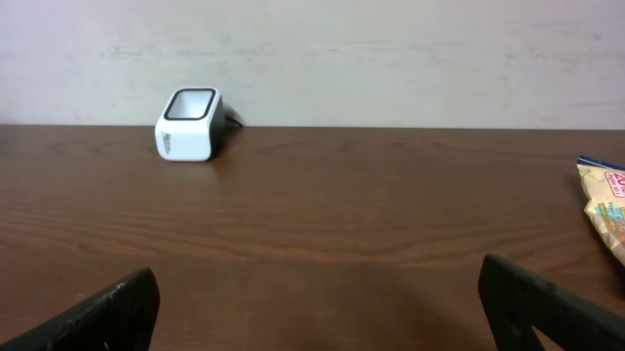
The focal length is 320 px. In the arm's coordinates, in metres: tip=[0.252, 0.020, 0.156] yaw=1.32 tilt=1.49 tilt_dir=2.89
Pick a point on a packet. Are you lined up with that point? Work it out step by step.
Packet: pixel (602, 175)
Spot straight below the gripper: below the image
Offset right in the image ≈ 0.346 m
Offset up in the image ≈ 0.262 m
Image right, in the arm's axes = (cos(yaw), sin(yaw)) = (cos(1.32), sin(1.32)) = (0.248, 0.969)
Image up, in the arm's axes = (-sin(yaw), cos(yaw)) = (-0.969, 0.248)
Move = offset right × image right + offset up × image up = 0.346 × (0.248, 0.969) + 0.262 × (-0.969, 0.248) = (-0.168, 0.400) m
Target = tip + move = (0.252, 0.020) + (-0.168, 0.400) = (0.084, 0.420) m
Length of the move = √((-0.168)² + 0.400²) = 0.434 m
Lined up (within 0.02 m)? 0.434 ≥ 0.02, so no
